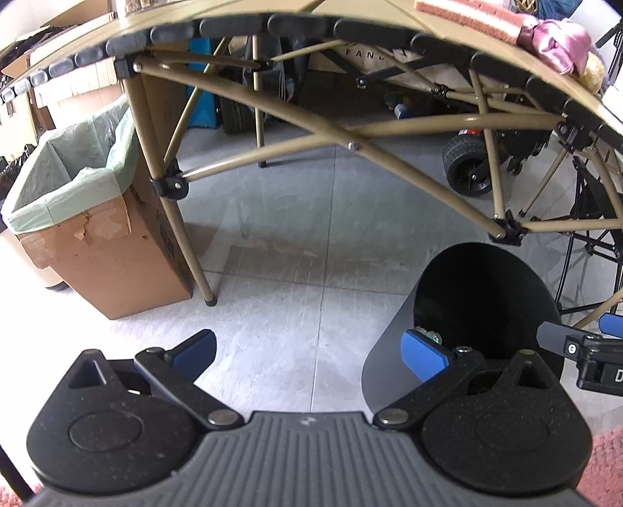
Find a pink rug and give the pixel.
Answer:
[604,480]

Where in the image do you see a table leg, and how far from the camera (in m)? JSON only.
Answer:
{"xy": [183, 242], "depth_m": 0.379}

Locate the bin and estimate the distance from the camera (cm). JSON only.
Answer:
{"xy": [389, 374], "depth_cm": 31.7}

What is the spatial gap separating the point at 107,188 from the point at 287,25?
0.949ft

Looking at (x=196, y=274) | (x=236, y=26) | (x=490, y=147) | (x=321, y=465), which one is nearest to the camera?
(x=321, y=465)

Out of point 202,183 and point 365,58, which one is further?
point 202,183

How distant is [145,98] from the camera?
20.6 centimetres

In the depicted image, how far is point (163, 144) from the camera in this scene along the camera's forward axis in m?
0.772

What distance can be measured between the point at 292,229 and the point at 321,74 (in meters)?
0.850

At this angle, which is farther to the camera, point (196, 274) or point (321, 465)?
point (196, 274)

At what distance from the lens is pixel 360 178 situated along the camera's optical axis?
0.767 meters

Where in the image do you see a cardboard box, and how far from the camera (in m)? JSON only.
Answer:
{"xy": [101, 269], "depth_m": 0.379}

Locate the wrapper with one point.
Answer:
(428, 334)

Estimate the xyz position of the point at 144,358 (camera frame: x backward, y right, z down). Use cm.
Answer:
(-8.1, -5.5, 3.2)

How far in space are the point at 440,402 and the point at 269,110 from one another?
0.216m

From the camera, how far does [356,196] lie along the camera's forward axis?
2.383 feet

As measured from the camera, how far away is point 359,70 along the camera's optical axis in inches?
23.74

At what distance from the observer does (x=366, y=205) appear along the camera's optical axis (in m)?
0.712

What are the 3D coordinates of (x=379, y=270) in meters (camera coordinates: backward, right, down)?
(-0.610, 0.149, 0.021)

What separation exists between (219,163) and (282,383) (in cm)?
37.1

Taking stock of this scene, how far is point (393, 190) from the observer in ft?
2.460

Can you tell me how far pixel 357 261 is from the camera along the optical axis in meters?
0.619
